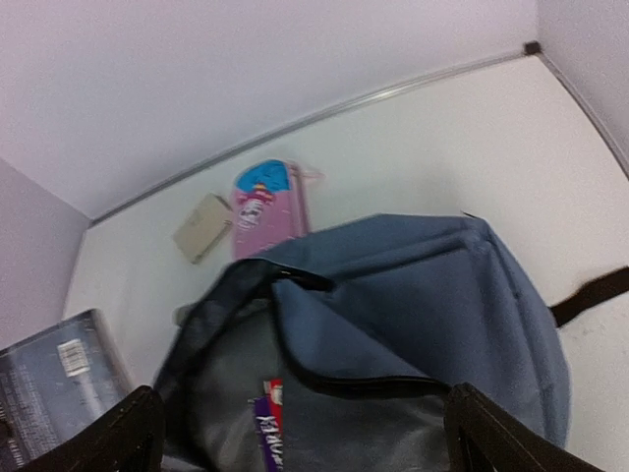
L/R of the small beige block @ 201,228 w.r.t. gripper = Left.
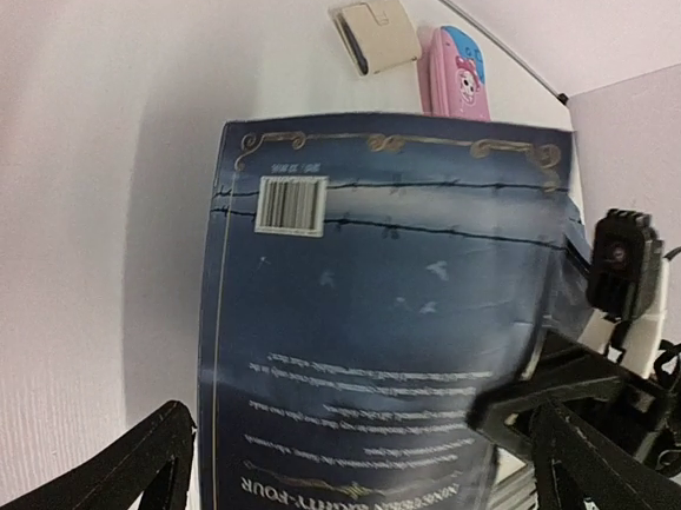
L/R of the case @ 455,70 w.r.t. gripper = Right.
